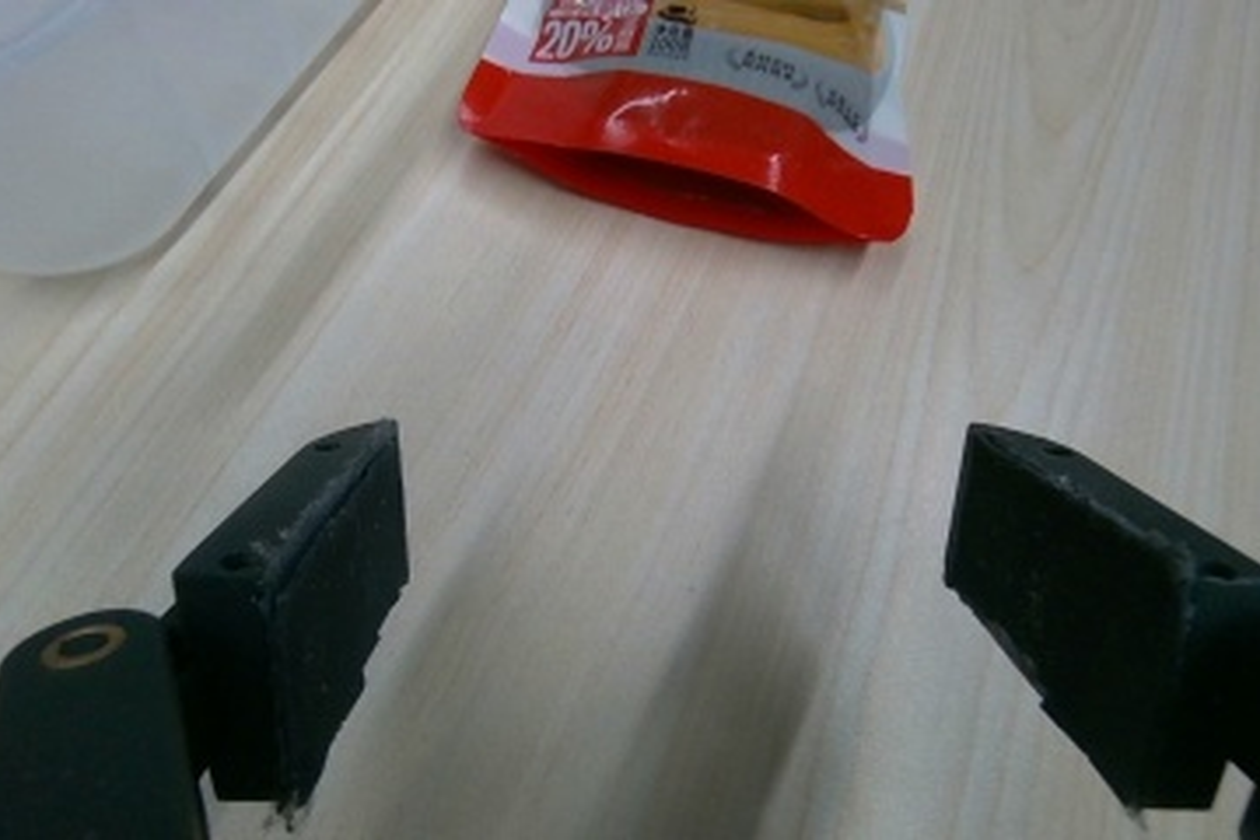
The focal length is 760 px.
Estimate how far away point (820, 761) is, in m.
0.12
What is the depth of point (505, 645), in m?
0.12
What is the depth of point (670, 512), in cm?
13.1
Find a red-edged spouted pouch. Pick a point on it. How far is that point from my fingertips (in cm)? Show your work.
Where the fingertips would meet: at (677, 471), depth ≈ 11.4 cm
Red-edged spouted pouch: at (712, 159), depth ≈ 14.2 cm
Ahead = object depth - fingertip depth = 14.2 - 11.4 = 2.8 cm
Right of the fingertips ≈ 0.9 cm
Down from the fingertips ≈ -5.6 cm
Total distance = √(ahead² + right² + down²) = √(2.8² + 0.9² + (-5.6)²) = 6.3 cm
